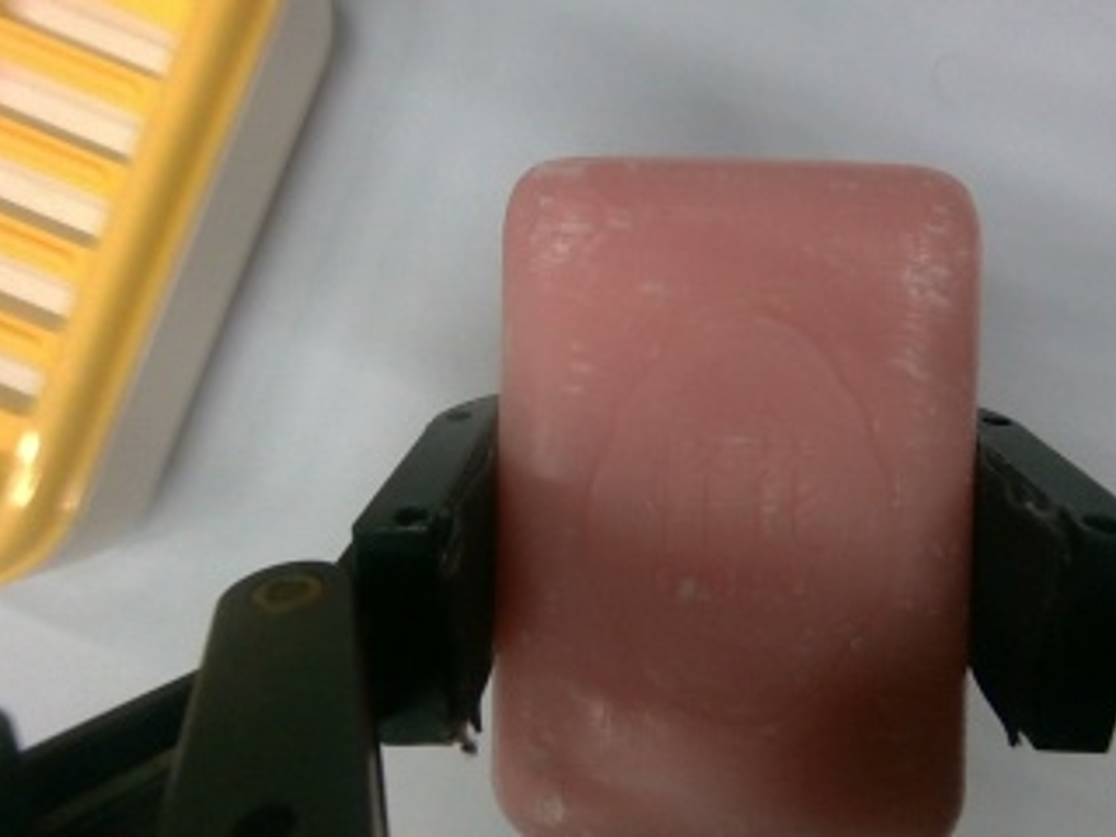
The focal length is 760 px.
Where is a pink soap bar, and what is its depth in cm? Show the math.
Position in the image: (737, 486)
Edges: (502, 495), (972, 504)
Apparent size = √((972 - 502)² + (504 - 495)²) = 470 px
Real size ≈ 4.5 cm
Depth = focal length × real size / apparent size = 760 × 4.5 / 470 = 7.3 cm
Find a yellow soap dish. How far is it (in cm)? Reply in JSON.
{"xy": [61, 263], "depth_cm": 14.4}
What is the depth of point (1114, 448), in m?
0.15
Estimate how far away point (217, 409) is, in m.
0.15
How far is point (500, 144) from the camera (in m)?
0.15
